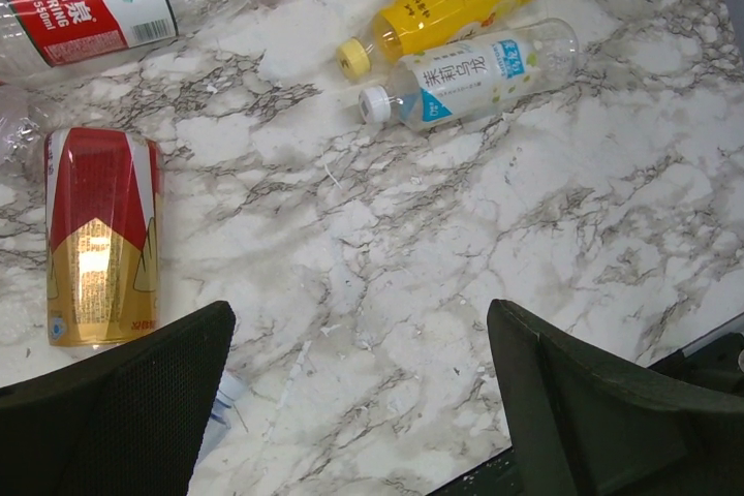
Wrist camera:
Tell me how wide the white-labelled bottle seen at column 460, row 78 is. Use inches.
=> 2.4 inches
Looking at this photo, what's the depth of the yellow bottle seen at column 417, row 25 in inches?
=> 14.8 inches
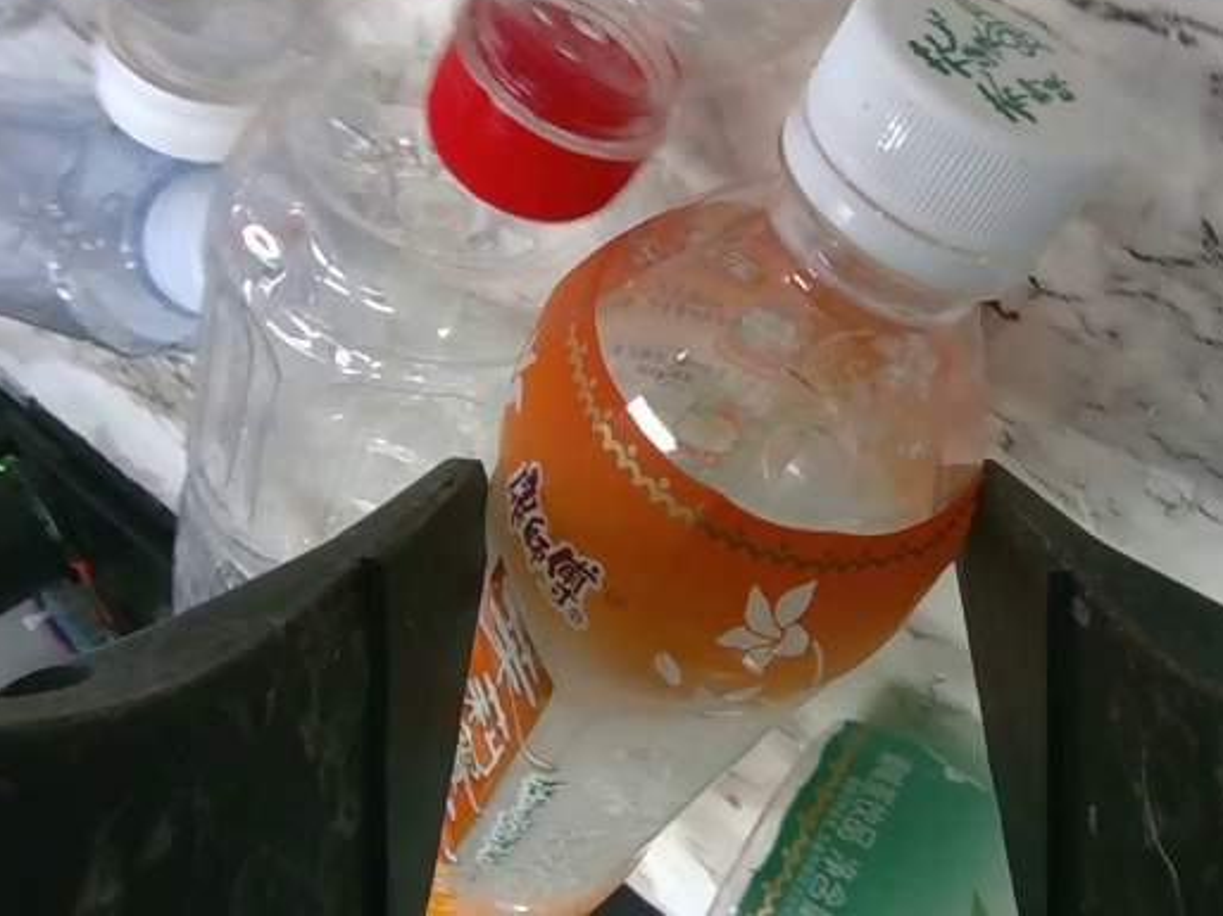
Tell me how wide the red cap is. Use inches.
=> 1.2 inches
Looking at this photo, what's the depth of the red cap in inches?
=> 5.4 inches
